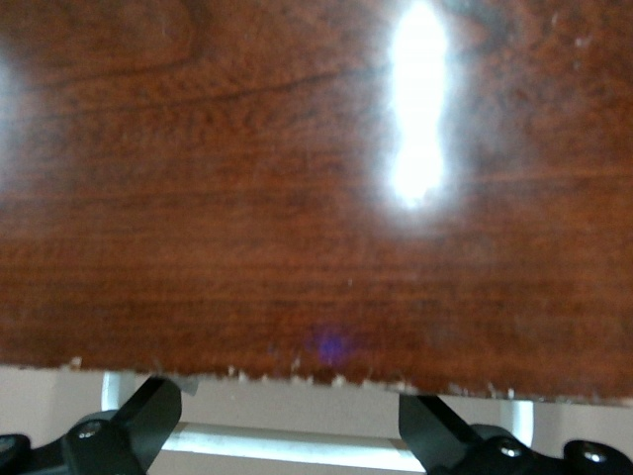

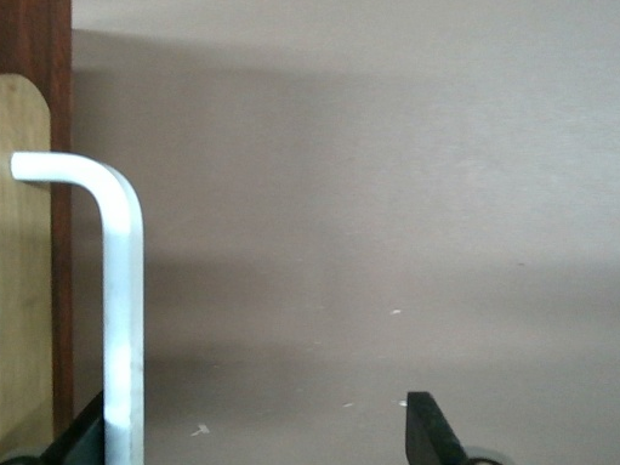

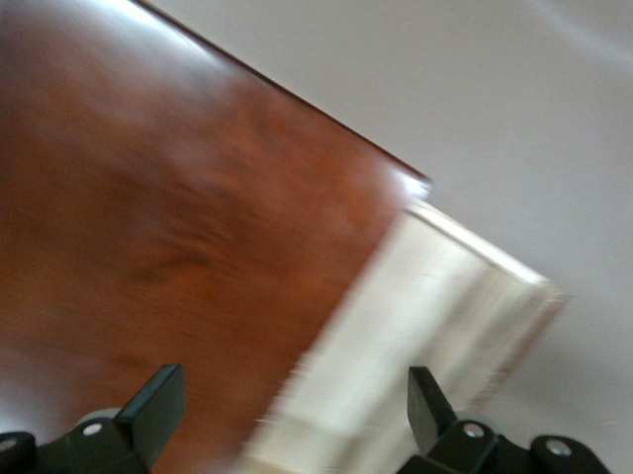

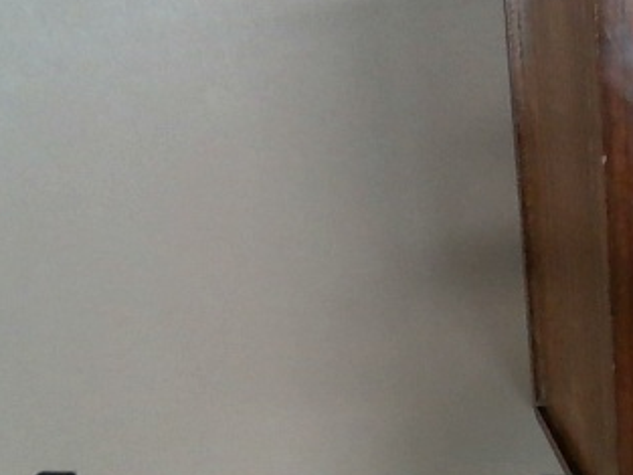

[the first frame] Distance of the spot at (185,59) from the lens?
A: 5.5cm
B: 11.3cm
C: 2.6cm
B
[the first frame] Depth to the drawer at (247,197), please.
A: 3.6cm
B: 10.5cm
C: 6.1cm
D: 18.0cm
B
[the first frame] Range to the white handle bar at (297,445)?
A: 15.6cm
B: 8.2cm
A
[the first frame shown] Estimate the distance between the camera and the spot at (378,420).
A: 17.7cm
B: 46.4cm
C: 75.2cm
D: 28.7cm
D
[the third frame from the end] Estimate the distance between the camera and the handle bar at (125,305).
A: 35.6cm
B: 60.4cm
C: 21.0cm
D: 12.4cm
D
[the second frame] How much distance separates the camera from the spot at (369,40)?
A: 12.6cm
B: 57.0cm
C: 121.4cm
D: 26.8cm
D
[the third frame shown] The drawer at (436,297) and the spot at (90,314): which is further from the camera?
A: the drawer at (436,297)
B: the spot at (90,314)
A
